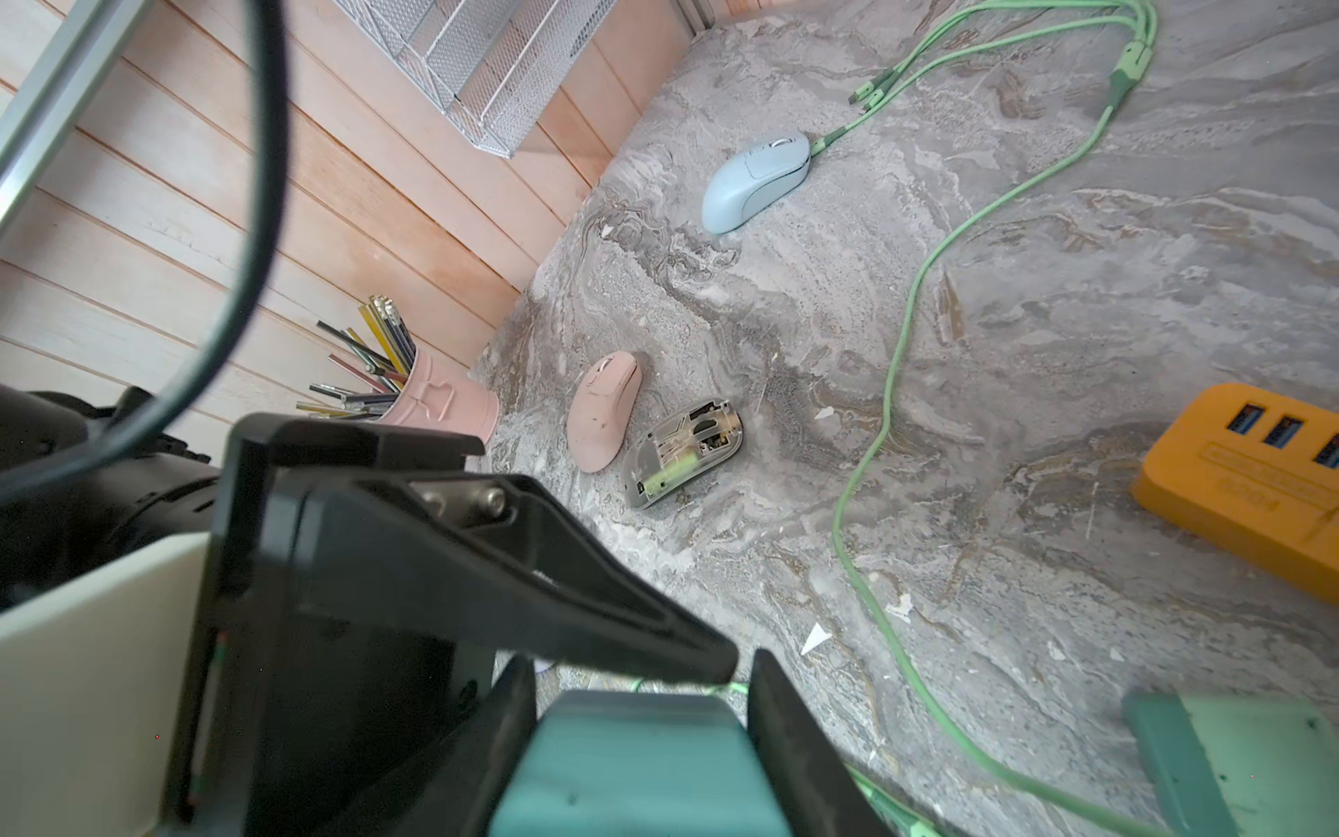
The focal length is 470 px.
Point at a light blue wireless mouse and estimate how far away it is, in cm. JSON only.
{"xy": [756, 181], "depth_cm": 41.2}
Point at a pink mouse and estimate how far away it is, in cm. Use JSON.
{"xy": [604, 409], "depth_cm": 41.1}
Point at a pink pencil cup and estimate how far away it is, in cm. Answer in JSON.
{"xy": [434, 398], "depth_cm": 51.3}
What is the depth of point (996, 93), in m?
0.34
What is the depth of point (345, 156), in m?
0.54
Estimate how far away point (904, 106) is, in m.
0.38
